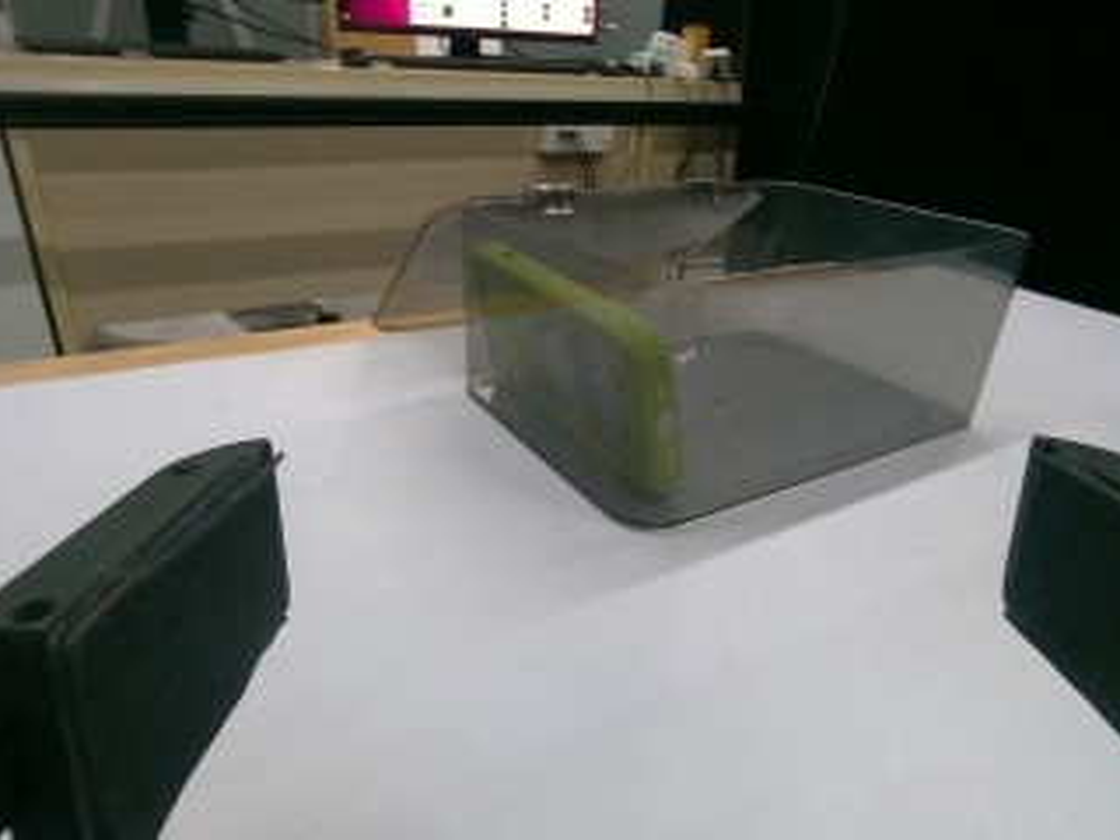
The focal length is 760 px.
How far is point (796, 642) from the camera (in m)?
0.236
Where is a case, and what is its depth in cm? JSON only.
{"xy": [733, 334], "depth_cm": 26.6}
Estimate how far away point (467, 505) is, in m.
0.300
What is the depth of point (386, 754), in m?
0.191
